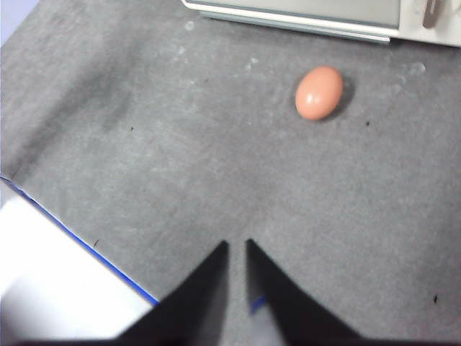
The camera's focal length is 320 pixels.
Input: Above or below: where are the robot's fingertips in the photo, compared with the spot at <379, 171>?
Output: below
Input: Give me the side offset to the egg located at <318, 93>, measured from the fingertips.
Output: 0.081 meters to the right
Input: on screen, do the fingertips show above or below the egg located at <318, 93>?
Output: below
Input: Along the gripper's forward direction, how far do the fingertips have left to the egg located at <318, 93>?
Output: 0.224 meters
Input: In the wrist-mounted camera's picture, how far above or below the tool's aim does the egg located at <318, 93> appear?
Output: 0.028 meters up
